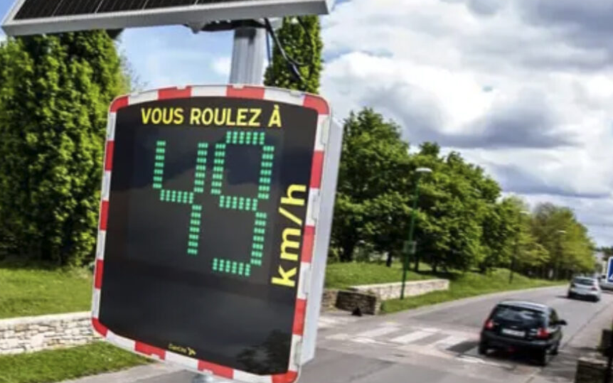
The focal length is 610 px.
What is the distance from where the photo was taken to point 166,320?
306cm

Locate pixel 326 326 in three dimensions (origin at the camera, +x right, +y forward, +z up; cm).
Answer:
(69, 2099, -464)

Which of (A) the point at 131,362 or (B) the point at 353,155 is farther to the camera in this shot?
(B) the point at 353,155

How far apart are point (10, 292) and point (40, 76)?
306 inches

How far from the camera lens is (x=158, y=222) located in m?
3.12

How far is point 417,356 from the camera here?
17.5 metres

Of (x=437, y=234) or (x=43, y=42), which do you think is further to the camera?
(x=437, y=234)

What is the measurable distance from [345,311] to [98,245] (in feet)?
73.6

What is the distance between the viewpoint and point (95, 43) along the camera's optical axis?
64.3 ft

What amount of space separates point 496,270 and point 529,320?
59379mm

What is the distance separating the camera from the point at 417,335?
69.9 feet

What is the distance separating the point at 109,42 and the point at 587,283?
1582 inches

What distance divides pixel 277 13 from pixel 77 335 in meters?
11.6

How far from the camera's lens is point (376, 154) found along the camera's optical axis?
144 feet

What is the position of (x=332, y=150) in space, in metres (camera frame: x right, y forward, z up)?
(0.11, 2.63, 0.18)

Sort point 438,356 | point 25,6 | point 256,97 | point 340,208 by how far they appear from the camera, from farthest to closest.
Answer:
point 340,208 > point 438,356 > point 25,6 > point 256,97

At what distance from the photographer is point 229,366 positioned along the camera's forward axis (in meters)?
2.80

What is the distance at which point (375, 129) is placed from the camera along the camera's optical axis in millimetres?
49470

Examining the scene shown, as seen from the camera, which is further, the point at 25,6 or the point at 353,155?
the point at 353,155

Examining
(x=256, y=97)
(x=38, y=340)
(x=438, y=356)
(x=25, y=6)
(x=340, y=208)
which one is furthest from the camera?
(x=340, y=208)

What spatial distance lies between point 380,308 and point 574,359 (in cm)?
835

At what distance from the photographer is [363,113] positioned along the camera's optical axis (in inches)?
1990

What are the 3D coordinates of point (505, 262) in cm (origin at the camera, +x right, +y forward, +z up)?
(2189, 6720, -780)
